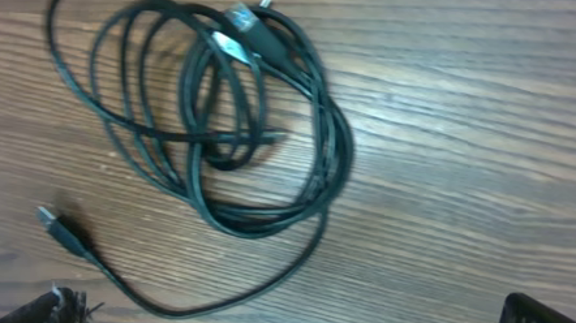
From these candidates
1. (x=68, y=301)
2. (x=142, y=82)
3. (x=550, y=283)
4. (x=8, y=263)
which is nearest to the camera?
(x=68, y=301)

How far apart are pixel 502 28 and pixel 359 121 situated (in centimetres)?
9.8

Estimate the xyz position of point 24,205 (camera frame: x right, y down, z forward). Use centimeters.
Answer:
(-18.2, 3.0, 29.4)

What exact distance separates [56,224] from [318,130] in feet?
0.587

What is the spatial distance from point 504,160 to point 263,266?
155mm

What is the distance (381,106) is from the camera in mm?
250

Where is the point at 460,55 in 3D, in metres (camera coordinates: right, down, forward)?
(0.101, -0.062, 0.242)

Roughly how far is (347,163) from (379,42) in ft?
0.247

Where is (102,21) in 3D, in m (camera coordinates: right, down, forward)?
(-0.125, -0.094, 0.285)

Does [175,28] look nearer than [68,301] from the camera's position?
No

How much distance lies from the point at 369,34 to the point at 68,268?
24.9cm

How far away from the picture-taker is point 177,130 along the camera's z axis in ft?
0.897

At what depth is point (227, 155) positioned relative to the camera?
26.3 cm

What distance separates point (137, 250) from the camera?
10.92 inches

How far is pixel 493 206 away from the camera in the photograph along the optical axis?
0.237 metres

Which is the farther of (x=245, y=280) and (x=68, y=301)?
(x=245, y=280)

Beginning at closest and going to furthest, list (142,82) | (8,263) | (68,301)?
(68,301) < (142,82) < (8,263)

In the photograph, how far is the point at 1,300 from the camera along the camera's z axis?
296 mm

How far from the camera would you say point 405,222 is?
24.6cm

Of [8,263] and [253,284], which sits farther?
[8,263]

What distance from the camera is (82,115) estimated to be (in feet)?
0.940

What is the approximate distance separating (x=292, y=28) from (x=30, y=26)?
187 mm

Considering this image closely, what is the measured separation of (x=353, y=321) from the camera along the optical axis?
25.1 cm
